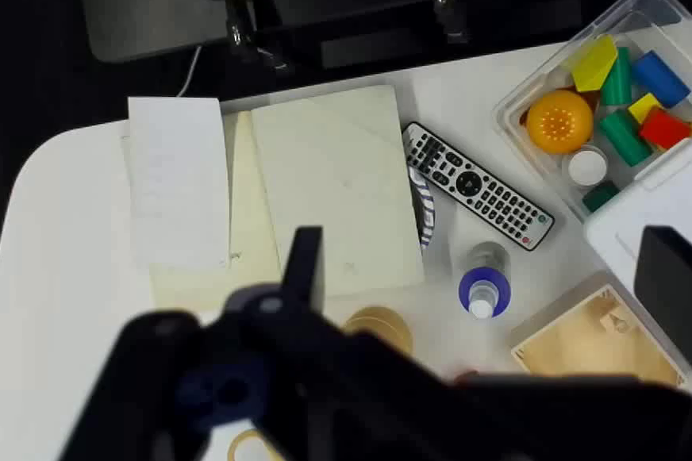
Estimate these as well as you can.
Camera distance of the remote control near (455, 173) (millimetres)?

That's 691mm.

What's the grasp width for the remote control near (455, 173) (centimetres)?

Just about 5cm.

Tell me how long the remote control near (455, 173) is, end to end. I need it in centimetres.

I'd guess 20cm.

